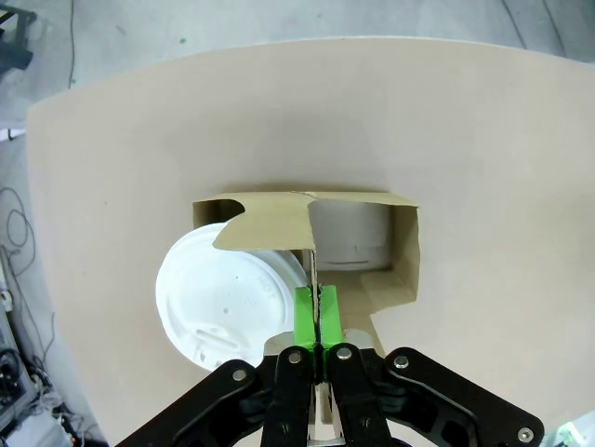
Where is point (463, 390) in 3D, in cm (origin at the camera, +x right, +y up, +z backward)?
(5.1, -5.0, -8.7)

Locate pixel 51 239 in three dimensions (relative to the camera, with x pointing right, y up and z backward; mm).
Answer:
(-319, -15, -357)

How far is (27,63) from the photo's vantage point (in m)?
1.18

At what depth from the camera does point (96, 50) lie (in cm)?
116.3

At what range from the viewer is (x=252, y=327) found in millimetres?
181

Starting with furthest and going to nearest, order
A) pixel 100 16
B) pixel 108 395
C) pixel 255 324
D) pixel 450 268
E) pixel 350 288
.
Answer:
pixel 100 16
pixel 108 395
pixel 450 268
pixel 350 288
pixel 255 324

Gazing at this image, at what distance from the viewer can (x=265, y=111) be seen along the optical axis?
329 mm

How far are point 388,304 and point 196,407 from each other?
0.22 metres

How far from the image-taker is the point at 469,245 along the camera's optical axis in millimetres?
348

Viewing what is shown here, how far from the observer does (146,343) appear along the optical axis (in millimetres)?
377

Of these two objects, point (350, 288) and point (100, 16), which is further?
point (100, 16)

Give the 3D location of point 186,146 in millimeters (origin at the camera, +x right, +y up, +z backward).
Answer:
(-117, 86, -337)

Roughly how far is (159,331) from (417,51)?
437 millimetres

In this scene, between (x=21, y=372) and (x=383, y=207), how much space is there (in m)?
2.14

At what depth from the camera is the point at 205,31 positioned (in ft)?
3.73

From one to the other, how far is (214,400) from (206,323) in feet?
0.32

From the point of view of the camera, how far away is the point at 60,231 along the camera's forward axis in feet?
1.16

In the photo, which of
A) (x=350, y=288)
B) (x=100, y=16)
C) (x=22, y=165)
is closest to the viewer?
(x=350, y=288)

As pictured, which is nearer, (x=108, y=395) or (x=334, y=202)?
(x=334, y=202)

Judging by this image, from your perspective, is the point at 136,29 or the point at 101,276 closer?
the point at 101,276

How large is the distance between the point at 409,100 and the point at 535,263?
257 millimetres

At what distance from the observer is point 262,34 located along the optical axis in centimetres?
112.6

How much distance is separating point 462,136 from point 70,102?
0.46 metres
